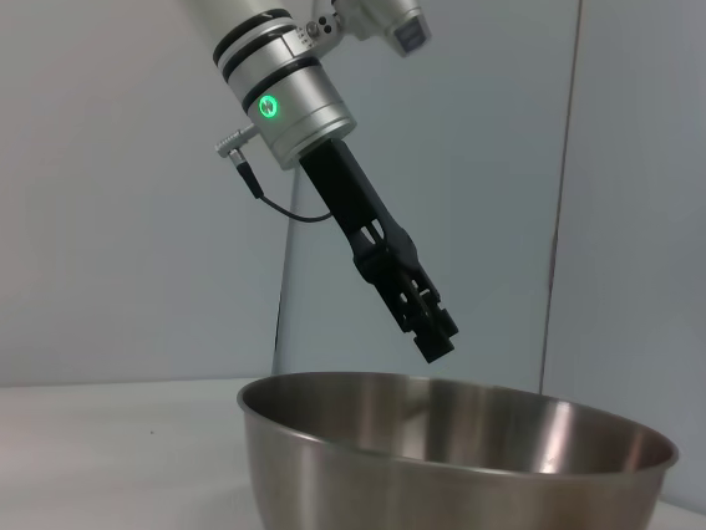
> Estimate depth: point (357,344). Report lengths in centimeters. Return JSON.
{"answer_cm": 83.5}
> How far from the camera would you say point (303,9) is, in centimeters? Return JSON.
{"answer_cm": 83.6}
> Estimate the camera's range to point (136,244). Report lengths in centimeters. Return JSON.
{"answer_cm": 78.1}
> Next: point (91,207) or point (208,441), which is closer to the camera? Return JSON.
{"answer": "point (208,441)"}
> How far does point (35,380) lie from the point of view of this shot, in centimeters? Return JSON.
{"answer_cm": 74.3}
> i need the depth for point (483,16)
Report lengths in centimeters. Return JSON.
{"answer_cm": 75.1}
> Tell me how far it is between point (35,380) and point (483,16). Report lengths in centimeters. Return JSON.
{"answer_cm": 56.7}
